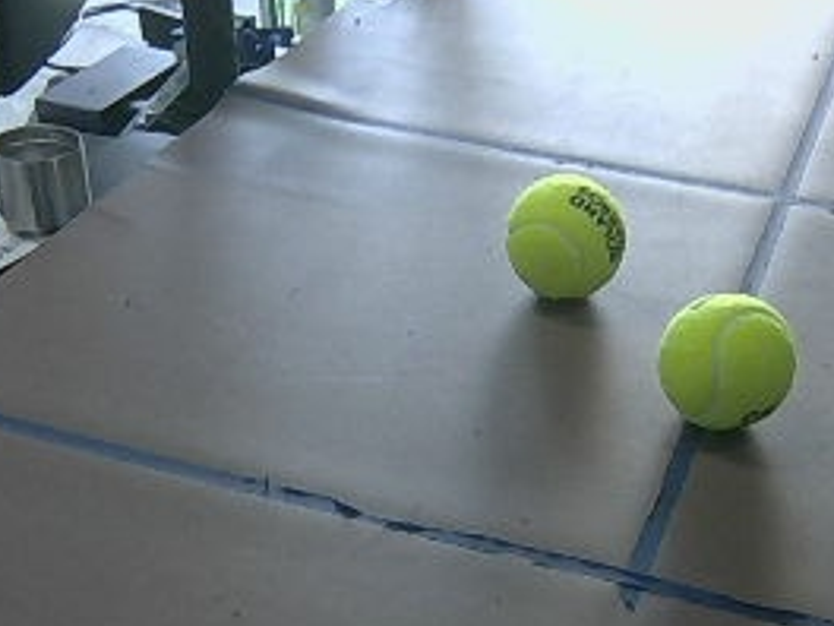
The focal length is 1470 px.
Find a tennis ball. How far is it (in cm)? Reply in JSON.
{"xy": [731, 346], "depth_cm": 70.3}
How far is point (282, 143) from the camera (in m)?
0.985
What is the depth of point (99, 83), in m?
1.238
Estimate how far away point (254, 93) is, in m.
1.052
